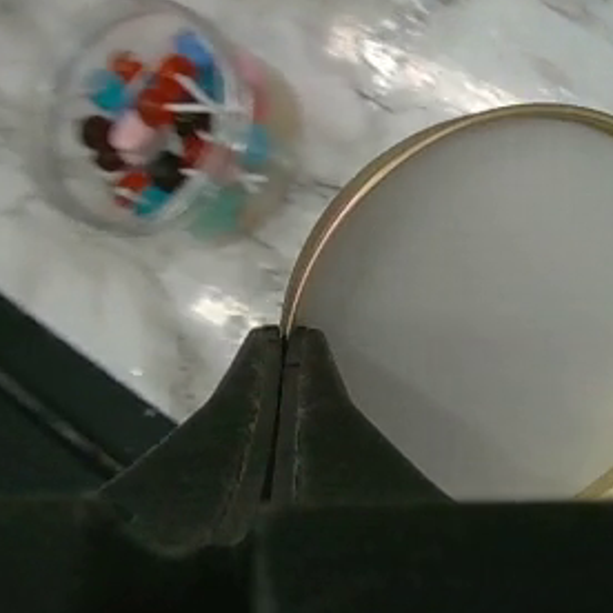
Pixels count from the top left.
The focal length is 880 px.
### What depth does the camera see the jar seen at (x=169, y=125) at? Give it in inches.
about 12.5 in

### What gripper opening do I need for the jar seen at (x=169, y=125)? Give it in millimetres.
about 98 mm

